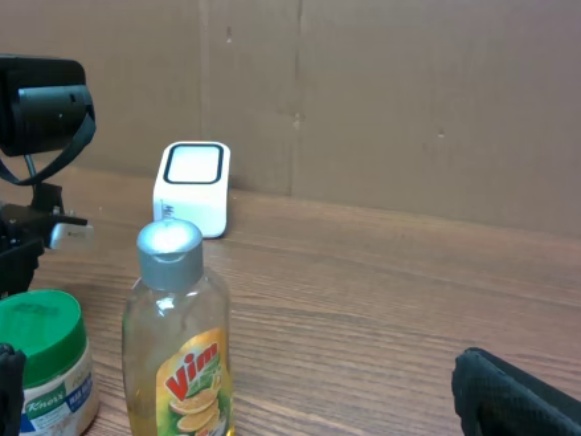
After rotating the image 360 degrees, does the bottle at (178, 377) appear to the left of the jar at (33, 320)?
no
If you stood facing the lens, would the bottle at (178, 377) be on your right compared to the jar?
no
